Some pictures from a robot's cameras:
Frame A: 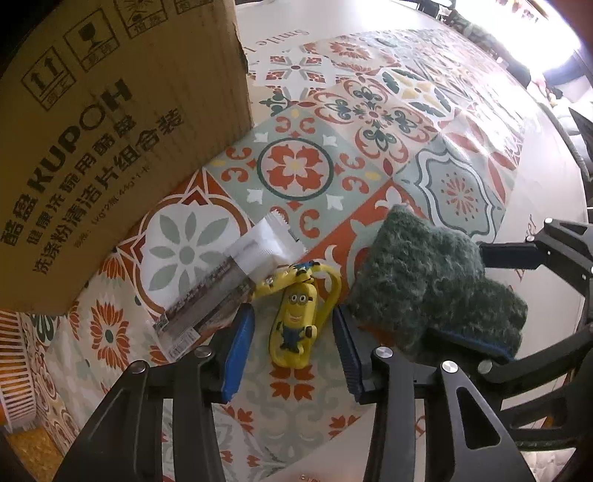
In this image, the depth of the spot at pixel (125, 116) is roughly 6.9 cm.
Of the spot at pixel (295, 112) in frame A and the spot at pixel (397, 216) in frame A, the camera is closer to the spot at pixel (397, 216) in frame A.
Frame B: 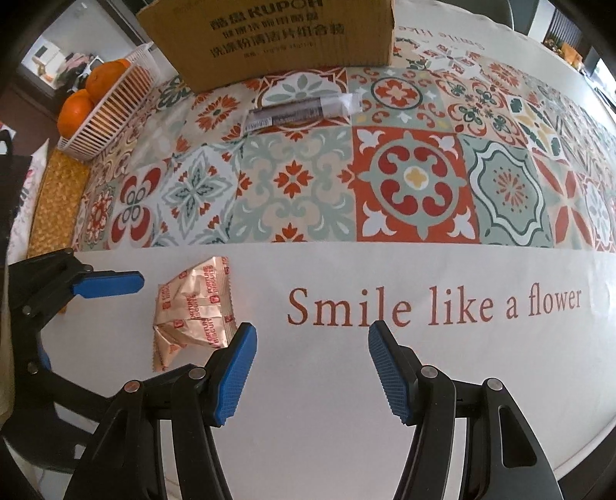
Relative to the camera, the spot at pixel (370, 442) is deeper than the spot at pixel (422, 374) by 5.9 cm.
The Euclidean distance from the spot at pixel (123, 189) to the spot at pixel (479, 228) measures 36.8 cm.
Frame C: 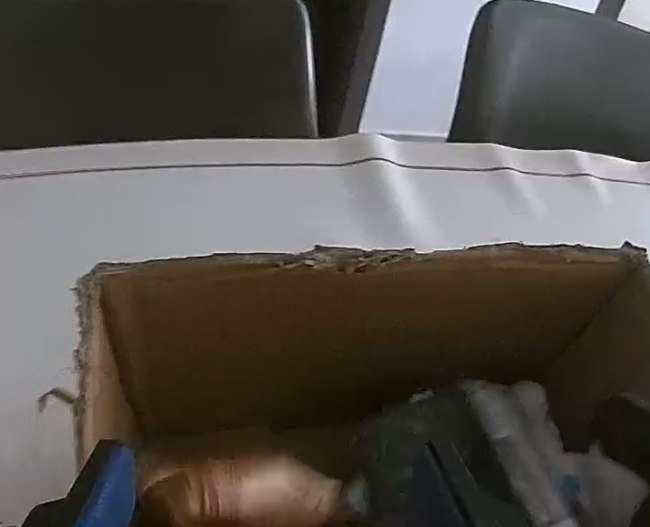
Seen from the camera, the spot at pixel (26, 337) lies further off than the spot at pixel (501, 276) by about 9.6 cm.
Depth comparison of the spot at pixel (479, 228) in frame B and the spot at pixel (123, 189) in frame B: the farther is the spot at pixel (123, 189) in frame B.
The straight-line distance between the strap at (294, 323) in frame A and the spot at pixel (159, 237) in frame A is 10.5 cm.
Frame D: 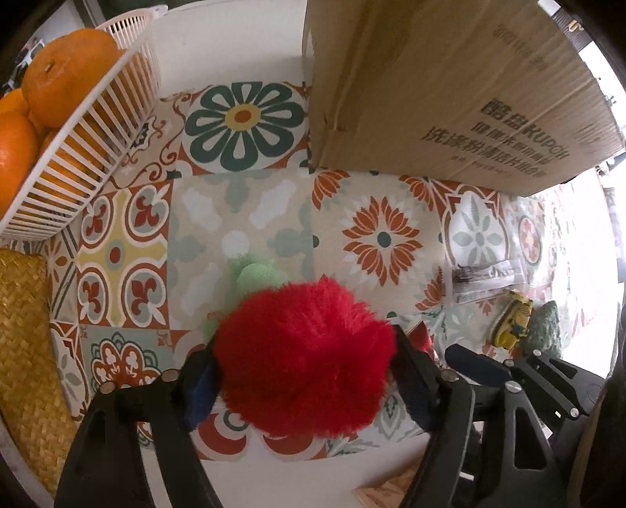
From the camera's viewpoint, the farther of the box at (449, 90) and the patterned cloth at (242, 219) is the patterned cloth.
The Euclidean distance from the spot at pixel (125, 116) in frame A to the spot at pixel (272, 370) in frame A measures 15.4 cm.
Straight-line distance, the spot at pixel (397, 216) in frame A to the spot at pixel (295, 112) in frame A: 11.7 cm.
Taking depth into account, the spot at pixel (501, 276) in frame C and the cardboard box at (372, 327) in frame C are 5.5 cm apart.
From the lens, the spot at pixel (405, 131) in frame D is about 10.0 cm away.
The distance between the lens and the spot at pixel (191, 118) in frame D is 14.5 cm.
